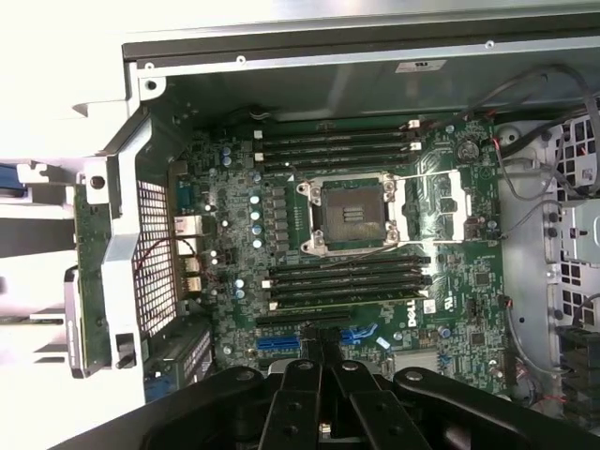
> whether pixel (542, 33) is farther from the viewer than the empty CPU socket located at (352, 214)
Return JSON.
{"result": false}
> How far does pixel (346, 79) sit from pixel (408, 43)? Use centimetres. Round it. Return JSON.
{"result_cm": 6}
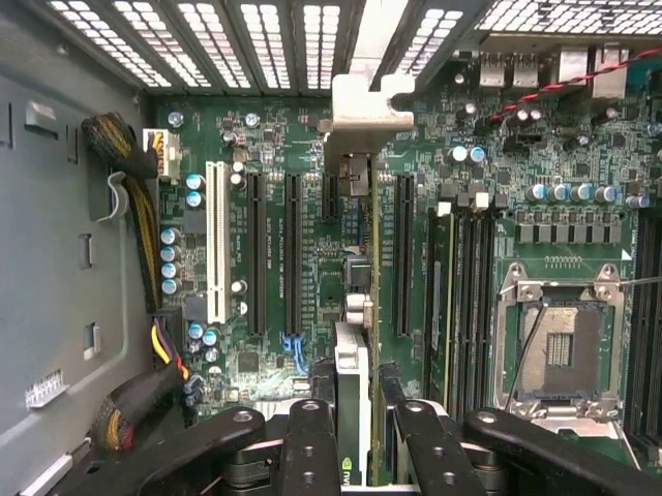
> How far does pixel (206, 222) sit from the motherboard located at (270, 135)? Use centimetres. Round it. Return JSON.
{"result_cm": 6}
